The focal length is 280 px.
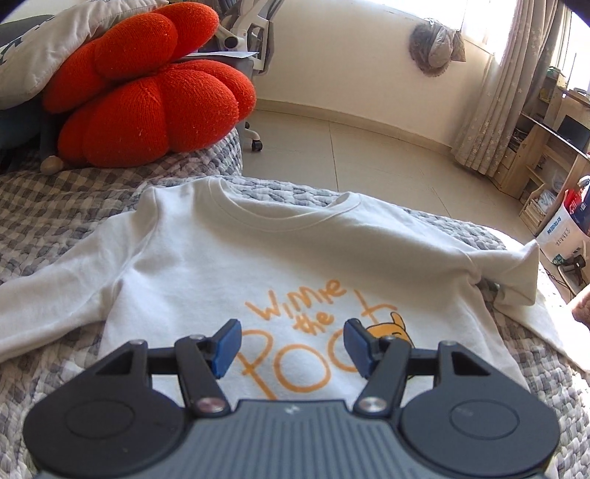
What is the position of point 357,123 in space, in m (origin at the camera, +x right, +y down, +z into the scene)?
(0.515, -1.059, 1.913)

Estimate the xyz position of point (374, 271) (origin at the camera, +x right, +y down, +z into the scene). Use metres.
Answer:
(0.073, 0.010, 0.234)

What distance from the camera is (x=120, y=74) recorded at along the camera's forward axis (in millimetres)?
272

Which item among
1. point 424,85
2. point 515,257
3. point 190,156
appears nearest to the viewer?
point 515,257

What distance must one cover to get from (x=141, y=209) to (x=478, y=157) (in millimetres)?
2327

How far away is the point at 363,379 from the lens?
0.541ft

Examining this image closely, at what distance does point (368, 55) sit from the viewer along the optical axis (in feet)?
5.101

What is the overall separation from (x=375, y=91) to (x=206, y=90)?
192.4 centimetres

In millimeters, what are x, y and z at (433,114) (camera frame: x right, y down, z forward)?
(1147, -1171, 1775)

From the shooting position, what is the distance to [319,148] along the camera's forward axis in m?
1.487

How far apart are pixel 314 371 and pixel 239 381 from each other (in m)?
0.048

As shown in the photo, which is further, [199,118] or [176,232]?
[199,118]

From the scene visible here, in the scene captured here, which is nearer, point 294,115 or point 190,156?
point 190,156

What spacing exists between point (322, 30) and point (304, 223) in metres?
2.035

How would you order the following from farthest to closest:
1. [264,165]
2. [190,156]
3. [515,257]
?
1. [264,165]
2. [190,156]
3. [515,257]

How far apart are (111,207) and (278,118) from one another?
5.877ft

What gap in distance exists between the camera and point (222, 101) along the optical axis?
33.7 centimetres

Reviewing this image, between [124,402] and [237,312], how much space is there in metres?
0.138

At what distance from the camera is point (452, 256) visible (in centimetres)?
22.3

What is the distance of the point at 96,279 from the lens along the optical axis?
18.8cm

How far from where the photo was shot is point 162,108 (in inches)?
11.62

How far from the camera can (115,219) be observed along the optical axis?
0.227m

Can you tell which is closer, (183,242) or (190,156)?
(183,242)
